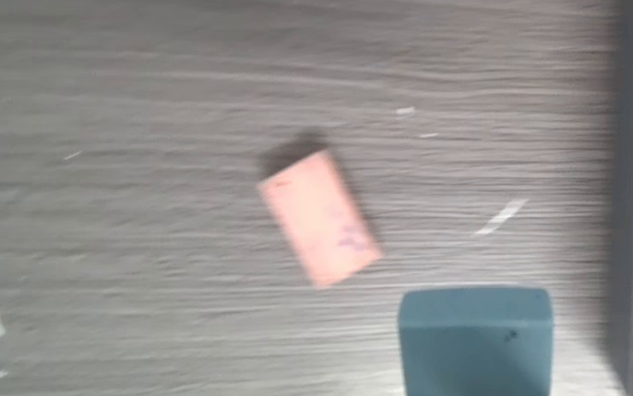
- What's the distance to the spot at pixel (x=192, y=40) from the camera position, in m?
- 0.197 meters.
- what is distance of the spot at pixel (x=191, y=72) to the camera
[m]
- 0.199 meters.
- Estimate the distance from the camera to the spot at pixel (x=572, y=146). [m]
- 0.185 meters.
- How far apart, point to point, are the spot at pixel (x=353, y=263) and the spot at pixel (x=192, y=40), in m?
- 0.096 meters.
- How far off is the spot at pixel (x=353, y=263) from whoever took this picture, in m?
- 0.194 meters.
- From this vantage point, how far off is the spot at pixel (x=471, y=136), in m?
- 0.190 meters.
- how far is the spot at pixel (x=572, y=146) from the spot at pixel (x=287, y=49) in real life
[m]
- 0.118 meters.
